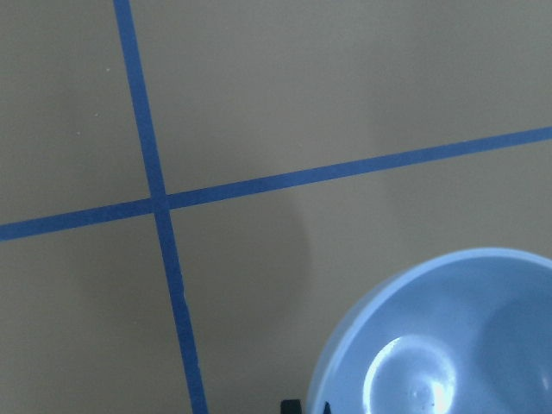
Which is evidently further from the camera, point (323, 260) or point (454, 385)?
point (323, 260)

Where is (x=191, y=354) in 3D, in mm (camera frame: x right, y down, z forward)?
(-58, 100, 275)

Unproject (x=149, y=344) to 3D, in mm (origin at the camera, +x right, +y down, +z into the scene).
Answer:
(-85, 92, 271)

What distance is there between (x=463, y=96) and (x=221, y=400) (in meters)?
0.288

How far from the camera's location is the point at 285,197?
0.286 meters

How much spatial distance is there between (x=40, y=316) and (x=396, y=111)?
0.933 ft

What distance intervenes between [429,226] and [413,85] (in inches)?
4.21

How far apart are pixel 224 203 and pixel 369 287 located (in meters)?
0.123

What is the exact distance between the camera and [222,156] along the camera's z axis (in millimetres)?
278

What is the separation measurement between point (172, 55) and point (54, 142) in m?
0.096

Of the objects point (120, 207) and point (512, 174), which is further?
point (512, 174)

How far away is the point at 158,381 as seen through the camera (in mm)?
272

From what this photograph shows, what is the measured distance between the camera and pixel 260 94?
282 millimetres

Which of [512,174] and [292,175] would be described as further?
[512,174]

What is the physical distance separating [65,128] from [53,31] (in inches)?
2.49

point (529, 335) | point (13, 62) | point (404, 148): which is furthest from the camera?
point (404, 148)

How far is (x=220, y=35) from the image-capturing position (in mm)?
277

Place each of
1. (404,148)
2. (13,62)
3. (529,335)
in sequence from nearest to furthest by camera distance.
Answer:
(529,335)
(13,62)
(404,148)

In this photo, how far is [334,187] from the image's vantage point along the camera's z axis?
29.2 cm

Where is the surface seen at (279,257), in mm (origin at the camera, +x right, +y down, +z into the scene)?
(2, 35, 285)

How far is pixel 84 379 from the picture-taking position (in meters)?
0.263

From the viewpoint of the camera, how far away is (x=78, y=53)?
0.261 m

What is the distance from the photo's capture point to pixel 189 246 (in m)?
0.274
